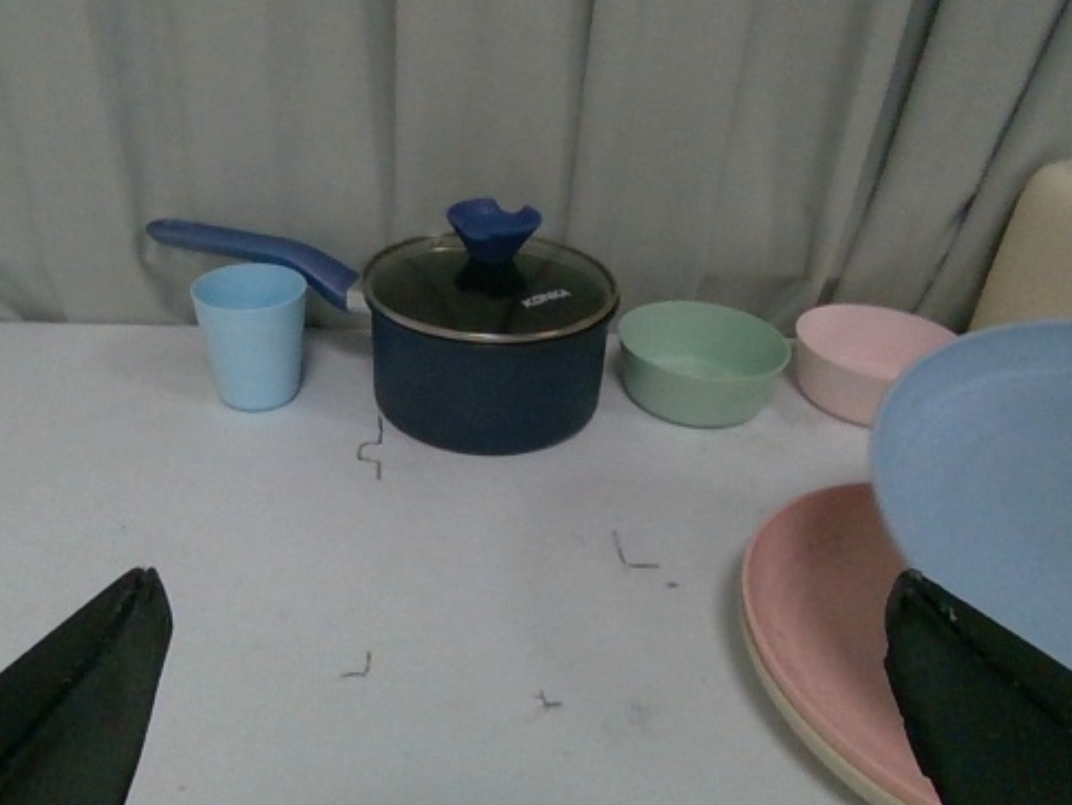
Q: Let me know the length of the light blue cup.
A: 10.1 centimeters or so.
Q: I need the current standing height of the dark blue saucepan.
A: It stands 14.1 centimeters high.
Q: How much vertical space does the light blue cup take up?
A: It stands 8.6 centimeters high.
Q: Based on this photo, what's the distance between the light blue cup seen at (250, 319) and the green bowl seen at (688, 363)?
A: Estimated: 33.5 centimeters.
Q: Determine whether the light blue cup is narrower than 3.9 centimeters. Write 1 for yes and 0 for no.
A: 0
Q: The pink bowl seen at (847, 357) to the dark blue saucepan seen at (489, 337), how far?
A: About 33.1 centimeters, straight-line.
